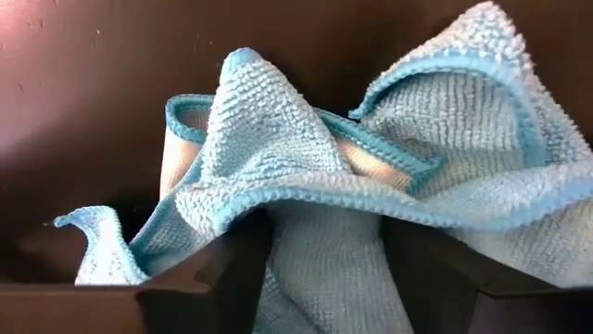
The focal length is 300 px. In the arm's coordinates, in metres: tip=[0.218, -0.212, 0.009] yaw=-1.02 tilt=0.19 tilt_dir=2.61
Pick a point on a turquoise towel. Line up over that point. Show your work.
Turquoise towel: pixel (324, 279)
Going straight down, the gripper lands at: (326, 222)
Gap right in the image ≈ 0.000 m
Gap up in the image ≈ -0.013 m
Image right, in the arm's axes = (cos(yaw), sin(yaw)) = (cos(-1.02), sin(-1.02)) = (0.523, -0.852)
Image up, in the arm's axes = (-sin(yaw), cos(yaw)) = (0.852, 0.523)
Move = gap right × image right + gap up × image up = 0.000 × (0.523, -0.852) + (-0.013) × (0.852, 0.523) = (-0.011, -0.007) m
New position = tip + move = (0.218, -0.212) + (-0.011, -0.007) = (0.207, -0.219) m
Length of the move = √((-0.011)² + (-0.007)²) = 0.013 m
Lined up before moving (within 0.02 m)? 0.013 < 0.02, so yes
